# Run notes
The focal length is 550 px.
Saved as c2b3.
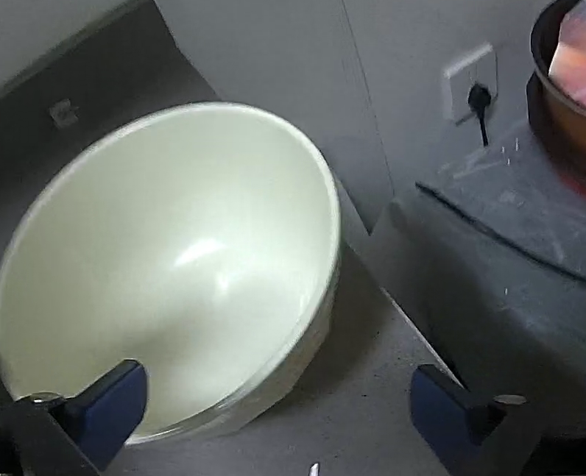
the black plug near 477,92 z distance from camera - 660 mm.
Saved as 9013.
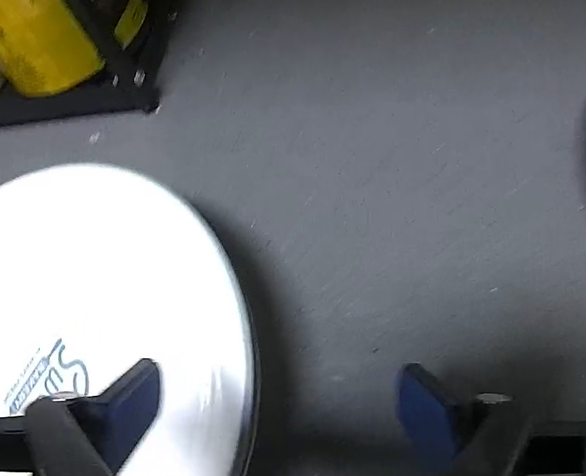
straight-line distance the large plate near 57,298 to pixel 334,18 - 217 mm.
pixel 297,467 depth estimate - 194 mm.
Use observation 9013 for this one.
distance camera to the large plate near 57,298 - 208 mm.
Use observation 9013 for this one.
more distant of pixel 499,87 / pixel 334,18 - Pixel 334,18.
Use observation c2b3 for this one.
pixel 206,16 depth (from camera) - 437 mm.
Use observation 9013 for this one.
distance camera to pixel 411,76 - 267 mm.
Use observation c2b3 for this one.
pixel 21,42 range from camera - 371 mm.
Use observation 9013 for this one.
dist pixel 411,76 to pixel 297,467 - 195 mm.
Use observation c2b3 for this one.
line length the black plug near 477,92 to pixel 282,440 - 579 mm.
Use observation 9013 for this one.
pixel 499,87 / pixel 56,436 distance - 250 mm.
